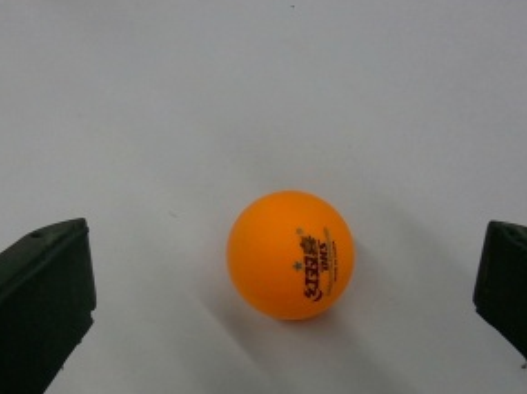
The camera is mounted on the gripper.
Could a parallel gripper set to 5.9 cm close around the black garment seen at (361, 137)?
No black garment in this image.
What's the minimum gripper opening that fits around the orange ping-pong ball seen at (289, 255) (cm)?
3.7
